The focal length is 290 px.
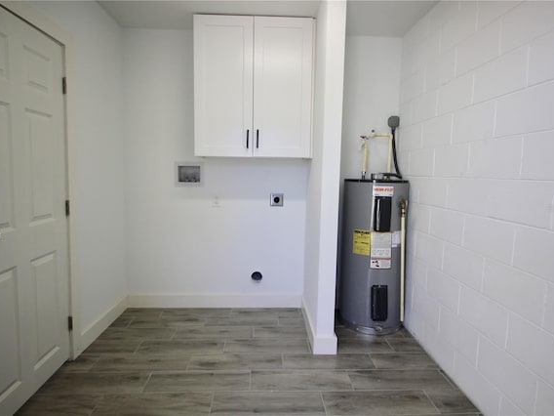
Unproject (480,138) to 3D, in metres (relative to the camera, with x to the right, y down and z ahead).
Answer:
(1.17, -0.40, 1.69)

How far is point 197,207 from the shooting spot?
109 inches

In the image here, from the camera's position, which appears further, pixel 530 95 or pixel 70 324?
pixel 70 324

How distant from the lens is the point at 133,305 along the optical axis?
2.78m

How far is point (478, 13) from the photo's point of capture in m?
1.73

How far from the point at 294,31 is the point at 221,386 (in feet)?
8.75

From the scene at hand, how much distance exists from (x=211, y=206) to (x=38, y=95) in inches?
59.0

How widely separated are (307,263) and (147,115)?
79.8 inches

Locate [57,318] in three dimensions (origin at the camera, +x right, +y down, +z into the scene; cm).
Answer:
(-143, 72, 184)

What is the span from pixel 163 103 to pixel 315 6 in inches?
60.5

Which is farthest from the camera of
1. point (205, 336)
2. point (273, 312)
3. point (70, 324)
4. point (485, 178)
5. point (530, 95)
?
point (273, 312)

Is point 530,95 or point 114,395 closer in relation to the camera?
point 530,95

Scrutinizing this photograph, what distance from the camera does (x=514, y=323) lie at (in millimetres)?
1463

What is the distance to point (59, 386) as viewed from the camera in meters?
1.74

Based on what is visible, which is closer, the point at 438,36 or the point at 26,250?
the point at 26,250

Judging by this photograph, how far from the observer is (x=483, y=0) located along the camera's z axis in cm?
169

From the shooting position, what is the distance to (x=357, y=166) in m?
2.74

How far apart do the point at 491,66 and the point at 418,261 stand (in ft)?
4.58

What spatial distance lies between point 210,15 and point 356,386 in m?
2.93

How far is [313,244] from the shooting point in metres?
2.39

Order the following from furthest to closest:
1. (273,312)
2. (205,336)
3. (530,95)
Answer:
1. (273,312)
2. (205,336)
3. (530,95)

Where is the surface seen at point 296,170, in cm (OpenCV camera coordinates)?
(18, -36, 276)

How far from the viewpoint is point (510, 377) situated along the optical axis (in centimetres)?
148
